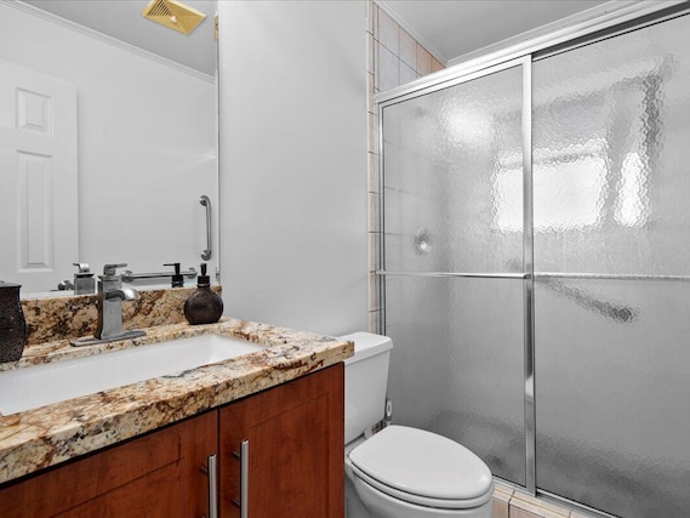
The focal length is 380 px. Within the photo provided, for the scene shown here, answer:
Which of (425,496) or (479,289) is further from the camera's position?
(479,289)

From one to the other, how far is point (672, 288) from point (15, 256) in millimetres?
1828

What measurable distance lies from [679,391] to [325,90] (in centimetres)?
170

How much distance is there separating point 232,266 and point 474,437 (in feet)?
4.06

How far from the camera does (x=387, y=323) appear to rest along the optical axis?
190 centimetres

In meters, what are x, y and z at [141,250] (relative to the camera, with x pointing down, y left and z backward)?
(-0.02, 0.57, -1.07)

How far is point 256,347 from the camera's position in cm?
95

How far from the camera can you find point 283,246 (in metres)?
1.45

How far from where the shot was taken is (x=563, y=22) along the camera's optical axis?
2.08 metres

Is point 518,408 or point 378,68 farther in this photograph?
point 378,68

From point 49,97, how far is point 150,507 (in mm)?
936

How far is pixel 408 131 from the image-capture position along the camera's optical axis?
5.96 feet

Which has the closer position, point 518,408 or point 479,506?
point 479,506

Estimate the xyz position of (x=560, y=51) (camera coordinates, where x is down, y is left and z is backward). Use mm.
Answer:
(-765, -797, -1375)

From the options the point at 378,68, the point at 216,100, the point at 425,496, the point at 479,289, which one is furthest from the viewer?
the point at 378,68

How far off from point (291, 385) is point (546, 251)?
112 centimetres

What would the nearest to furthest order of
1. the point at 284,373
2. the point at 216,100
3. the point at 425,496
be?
the point at 284,373, the point at 425,496, the point at 216,100

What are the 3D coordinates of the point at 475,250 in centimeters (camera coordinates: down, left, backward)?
(-4, -55, -158)

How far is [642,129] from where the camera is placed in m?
1.21

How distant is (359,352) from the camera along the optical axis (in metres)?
1.40

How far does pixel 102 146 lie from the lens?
994mm

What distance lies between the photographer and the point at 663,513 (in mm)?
1222

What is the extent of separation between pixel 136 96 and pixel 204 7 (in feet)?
1.36
